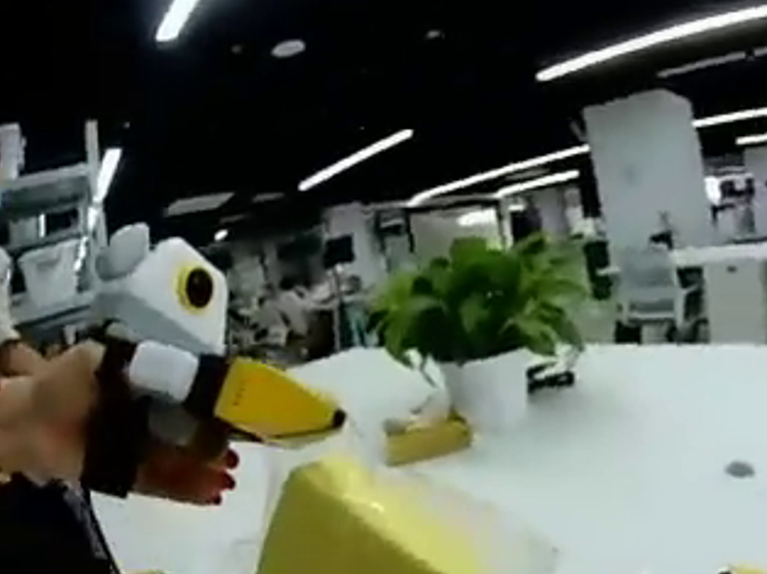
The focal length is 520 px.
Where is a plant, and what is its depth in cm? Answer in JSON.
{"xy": [482, 301], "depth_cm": 79.7}
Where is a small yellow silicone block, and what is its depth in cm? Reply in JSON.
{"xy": [370, 572], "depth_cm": 18.2}
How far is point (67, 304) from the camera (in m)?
1.816
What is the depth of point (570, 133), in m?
5.586
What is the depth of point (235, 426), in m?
0.201
